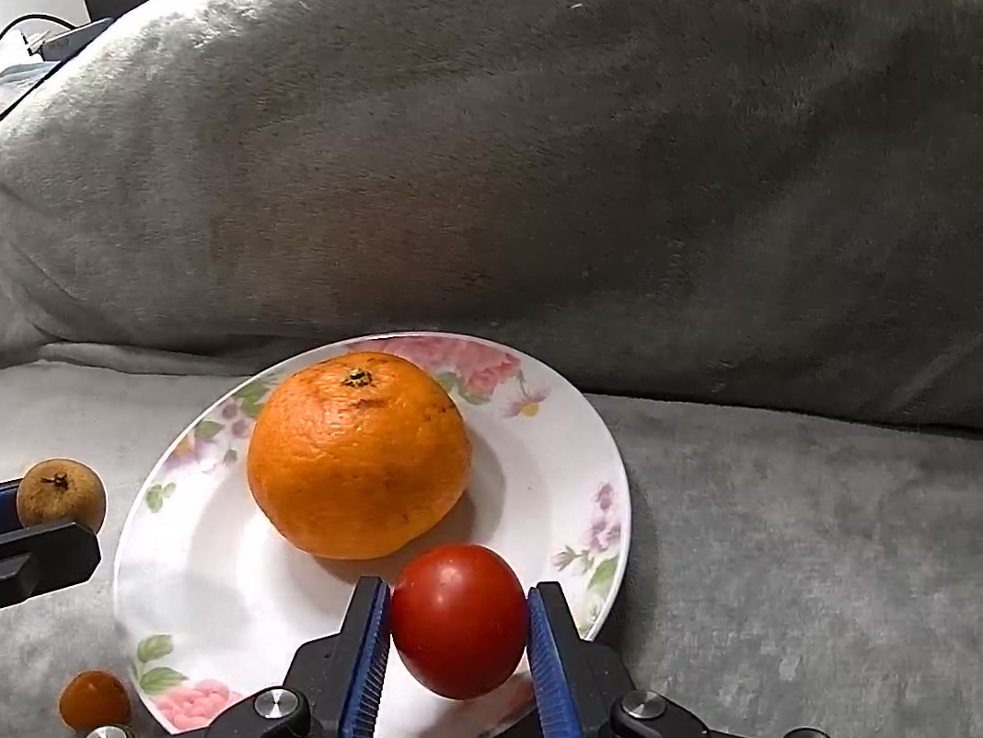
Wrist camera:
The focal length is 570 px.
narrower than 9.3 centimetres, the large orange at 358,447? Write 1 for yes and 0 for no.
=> 1
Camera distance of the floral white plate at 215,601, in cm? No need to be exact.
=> The camera is 19 centimetres from the floral white plate at 215,601.
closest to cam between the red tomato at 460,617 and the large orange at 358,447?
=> The red tomato is the nearer one.
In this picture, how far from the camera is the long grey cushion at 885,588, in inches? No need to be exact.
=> The long grey cushion at 885,588 sits about 6 inches away.
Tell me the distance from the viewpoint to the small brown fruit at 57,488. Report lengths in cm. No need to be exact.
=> Roughly 13 centimetres from the viewpoint.
